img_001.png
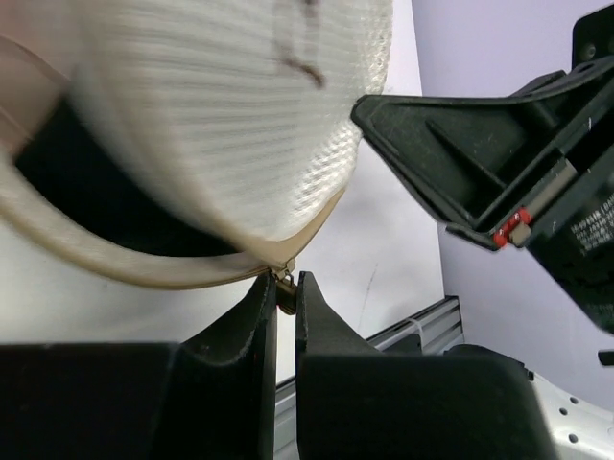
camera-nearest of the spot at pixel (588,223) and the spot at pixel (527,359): spot at pixel (588,223)
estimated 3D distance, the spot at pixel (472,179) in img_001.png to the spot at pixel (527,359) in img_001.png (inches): 22.5
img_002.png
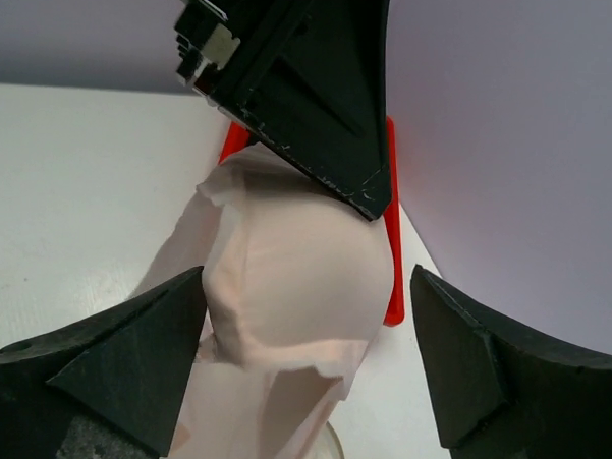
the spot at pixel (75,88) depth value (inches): 23.6
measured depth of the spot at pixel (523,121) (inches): 22.8
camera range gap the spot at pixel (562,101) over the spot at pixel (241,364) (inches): 15.3
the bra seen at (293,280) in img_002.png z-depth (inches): 5.9
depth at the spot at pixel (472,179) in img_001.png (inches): 7.2
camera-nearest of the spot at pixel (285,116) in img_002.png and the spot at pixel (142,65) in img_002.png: spot at pixel (285,116) in img_002.png
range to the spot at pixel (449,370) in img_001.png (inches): 1.3
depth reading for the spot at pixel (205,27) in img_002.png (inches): 4.2
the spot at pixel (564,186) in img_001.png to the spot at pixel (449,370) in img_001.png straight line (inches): 6.9
